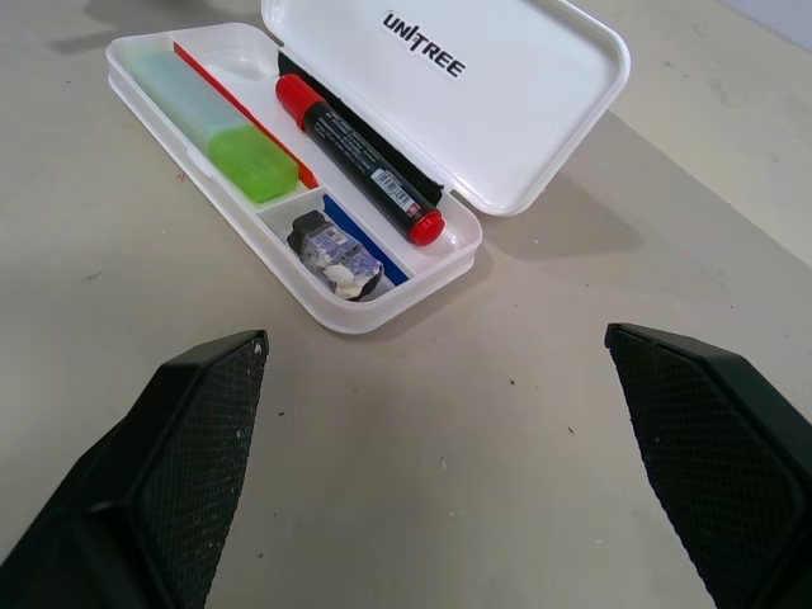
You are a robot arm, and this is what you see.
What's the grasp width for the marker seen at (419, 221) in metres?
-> 0.018 meters
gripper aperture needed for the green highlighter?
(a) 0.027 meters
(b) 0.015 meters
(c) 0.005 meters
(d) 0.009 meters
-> a
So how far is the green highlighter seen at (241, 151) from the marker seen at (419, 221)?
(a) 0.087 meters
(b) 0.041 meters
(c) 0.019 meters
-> a
